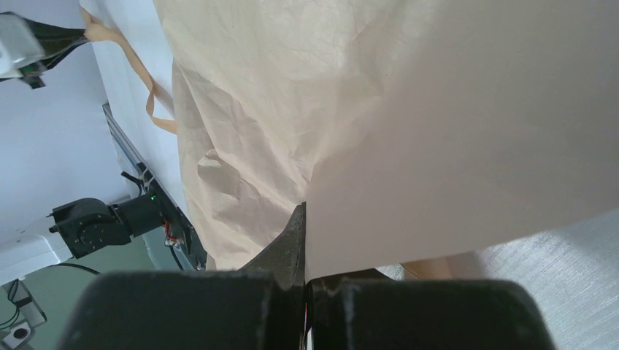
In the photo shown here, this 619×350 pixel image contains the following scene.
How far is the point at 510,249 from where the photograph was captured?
125mm

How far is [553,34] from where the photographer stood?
9.9 centimetres

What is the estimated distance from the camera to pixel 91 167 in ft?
2.443

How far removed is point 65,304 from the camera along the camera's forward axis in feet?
2.648

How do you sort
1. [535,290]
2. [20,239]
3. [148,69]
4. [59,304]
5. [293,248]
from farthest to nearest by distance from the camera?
[59,304]
[20,239]
[148,69]
[535,290]
[293,248]

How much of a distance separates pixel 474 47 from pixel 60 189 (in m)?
0.890

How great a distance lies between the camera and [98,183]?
0.782 metres

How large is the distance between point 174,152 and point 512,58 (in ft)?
1.306

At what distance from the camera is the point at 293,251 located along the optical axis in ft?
0.295

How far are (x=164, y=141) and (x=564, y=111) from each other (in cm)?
43.5

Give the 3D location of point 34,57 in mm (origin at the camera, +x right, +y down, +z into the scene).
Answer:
(-312, -132, 350)

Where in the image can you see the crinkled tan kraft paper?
(293, 87)

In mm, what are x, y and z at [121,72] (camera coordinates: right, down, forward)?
(-289, -156, 473)

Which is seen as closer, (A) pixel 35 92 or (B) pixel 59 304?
(A) pixel 35 92

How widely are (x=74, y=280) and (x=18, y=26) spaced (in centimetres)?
71.9

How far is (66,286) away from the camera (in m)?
0.808

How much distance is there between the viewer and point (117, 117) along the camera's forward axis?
0.618 m

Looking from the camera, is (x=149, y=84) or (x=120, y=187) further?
(x=120, y=187)
